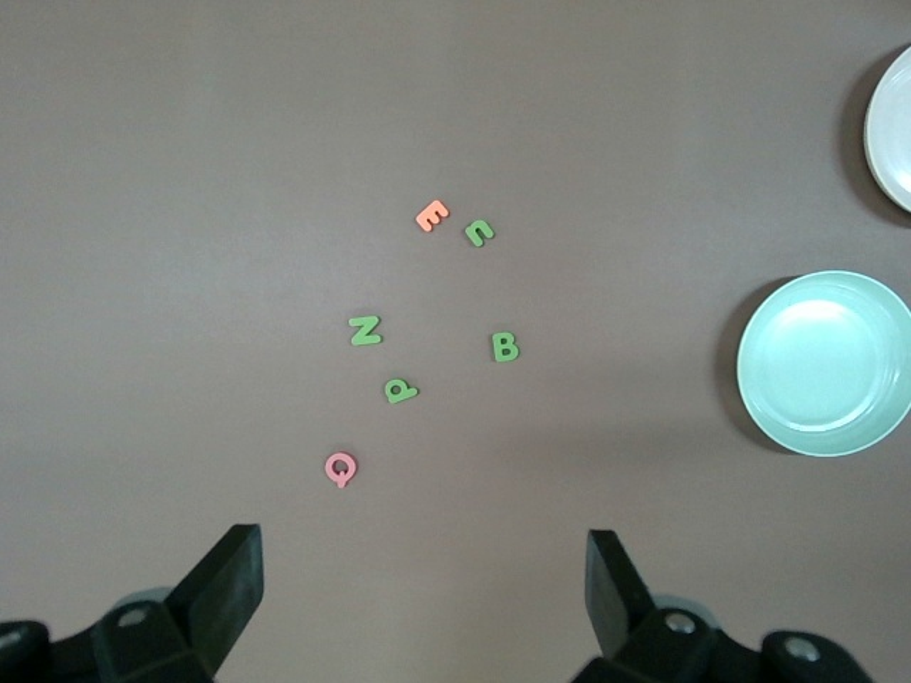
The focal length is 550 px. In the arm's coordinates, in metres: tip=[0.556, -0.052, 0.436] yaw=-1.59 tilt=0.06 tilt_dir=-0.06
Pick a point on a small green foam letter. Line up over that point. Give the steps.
Small green foam letter: pixel (504, 340)
Spot straight below the gripper: (450, 392)
Offset right in the picture ≈ 0.060 m
Offset up in the picture ≈ 0.055 m
Picture right, in the arm's axes = (cos(yaw), sin(yaw)) = (cos(-1.59), sin(-1.59)) = (-0.019, -1.000)
Picture up, in the arm's axes = (-sin(yaw), cos(yaw)) = (1.000, -0.019)
Move = offset right * picture right + offset up * picture up = 0.060 * (-0.019, -1.000) + 0.055 * (1.000, -0.019) = (0.054, -0.061) m
New position = tip + move = (0.556, -0.052) + (0.054, -0.061) = (0.610, -0.113) m
Length of the move = sqrt(0.054^2 + (-0.061)^2) = 0.081 m
Lined up before moving (within 0.02 m)? 0.081 >= 0.02, so no
